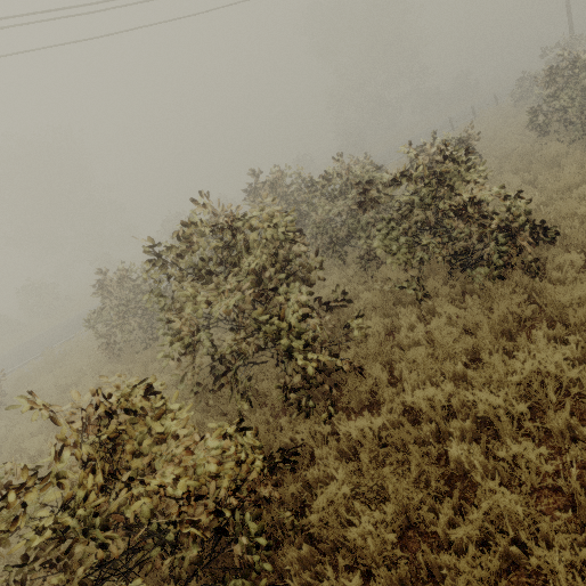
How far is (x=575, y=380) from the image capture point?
13.7 ft

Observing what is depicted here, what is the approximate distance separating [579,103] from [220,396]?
1371cm

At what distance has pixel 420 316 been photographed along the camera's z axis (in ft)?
23.3

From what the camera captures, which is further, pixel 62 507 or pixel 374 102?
pixel 374 102

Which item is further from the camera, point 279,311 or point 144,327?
point 144,327

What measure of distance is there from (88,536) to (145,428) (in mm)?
1209

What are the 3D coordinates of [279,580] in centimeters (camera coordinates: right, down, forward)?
(-14, 309, 419)

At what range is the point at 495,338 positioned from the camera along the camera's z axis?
5.61 m

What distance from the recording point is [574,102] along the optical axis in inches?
465

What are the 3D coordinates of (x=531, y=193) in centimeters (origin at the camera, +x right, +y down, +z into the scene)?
(631, -267, 946)

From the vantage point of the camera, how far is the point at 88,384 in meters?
11.0

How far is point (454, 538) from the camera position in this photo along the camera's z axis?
3.52m

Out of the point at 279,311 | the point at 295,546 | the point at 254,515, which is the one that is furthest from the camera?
the point at 279,311

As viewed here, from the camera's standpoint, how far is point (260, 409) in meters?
6.70

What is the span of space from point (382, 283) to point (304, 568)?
529cm

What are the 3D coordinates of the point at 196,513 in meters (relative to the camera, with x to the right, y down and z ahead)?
(-0.90, 2.03, 3.56)

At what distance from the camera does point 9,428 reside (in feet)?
35.7

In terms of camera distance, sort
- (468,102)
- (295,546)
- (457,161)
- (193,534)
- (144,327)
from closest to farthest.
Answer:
(193,534)
(295,546)
(457,161)
(144,327)
(468,102)

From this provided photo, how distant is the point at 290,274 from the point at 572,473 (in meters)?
3.96

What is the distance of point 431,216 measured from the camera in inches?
248

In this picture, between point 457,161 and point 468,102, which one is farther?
point 468,102
